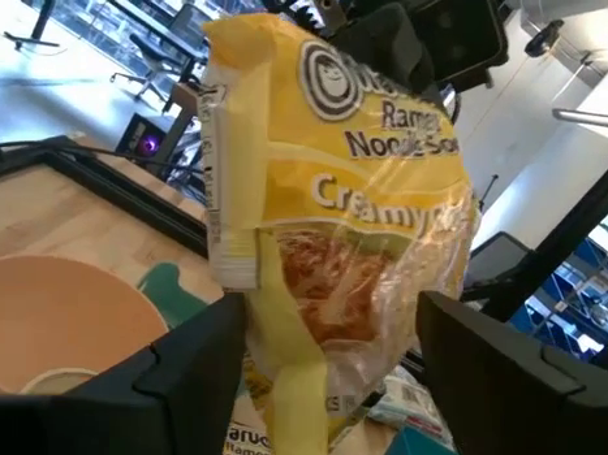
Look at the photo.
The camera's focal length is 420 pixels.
- How far left or right, up or down, and forward or back must the fingertips move to reach the peach bowl located at column 38, row 326? In cm, please.
- 22.3 cm to the left, 12.8 cm down and 19.7 cm forward to get there.
